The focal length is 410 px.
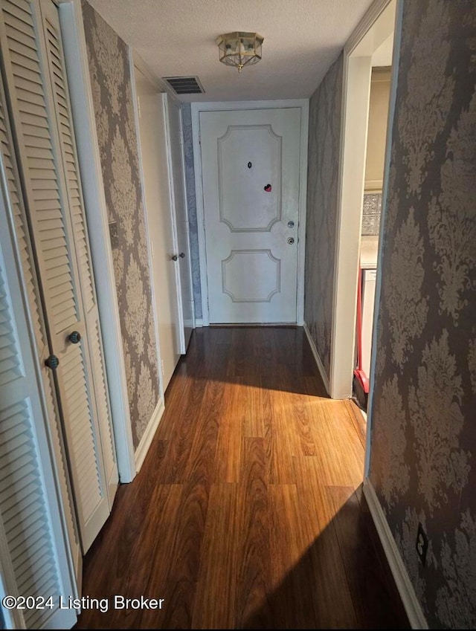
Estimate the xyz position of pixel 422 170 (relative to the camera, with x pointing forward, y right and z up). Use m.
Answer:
(1.16, 0.53, 0.41)

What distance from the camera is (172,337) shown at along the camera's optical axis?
3.11 metres

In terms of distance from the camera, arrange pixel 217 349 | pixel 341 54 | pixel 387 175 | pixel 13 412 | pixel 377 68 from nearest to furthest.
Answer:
pixel 13 412 → pixel 387 175 → pixel 341 54 → pixel 377 68 → pixel 217 349

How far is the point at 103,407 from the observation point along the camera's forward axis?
67.2 inches

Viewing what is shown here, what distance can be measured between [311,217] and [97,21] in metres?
2.23

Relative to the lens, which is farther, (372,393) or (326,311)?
(326,311)

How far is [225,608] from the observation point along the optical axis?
133 cm

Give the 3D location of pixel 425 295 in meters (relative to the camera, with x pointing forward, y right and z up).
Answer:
(1.14, 0.52, 0.06)

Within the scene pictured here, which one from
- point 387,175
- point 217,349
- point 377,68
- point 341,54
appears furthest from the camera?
point 217,349

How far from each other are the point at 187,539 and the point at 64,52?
1850 mm

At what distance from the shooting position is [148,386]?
7.47ft

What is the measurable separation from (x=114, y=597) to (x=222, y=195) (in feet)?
10.4

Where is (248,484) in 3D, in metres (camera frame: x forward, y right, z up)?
(1.90, 0.05, -0.79)

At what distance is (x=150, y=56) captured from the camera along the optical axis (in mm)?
2189

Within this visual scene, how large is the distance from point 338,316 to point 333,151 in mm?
1009

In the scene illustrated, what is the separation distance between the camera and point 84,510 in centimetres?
149

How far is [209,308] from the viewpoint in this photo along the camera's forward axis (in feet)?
13.5

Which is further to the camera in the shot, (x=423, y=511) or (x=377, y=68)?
(x=377, y=68)

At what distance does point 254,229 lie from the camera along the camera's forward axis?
3850 millimetres

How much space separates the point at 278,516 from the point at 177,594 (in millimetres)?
511

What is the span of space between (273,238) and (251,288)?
52 cm

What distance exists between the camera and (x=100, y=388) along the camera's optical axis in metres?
1.68
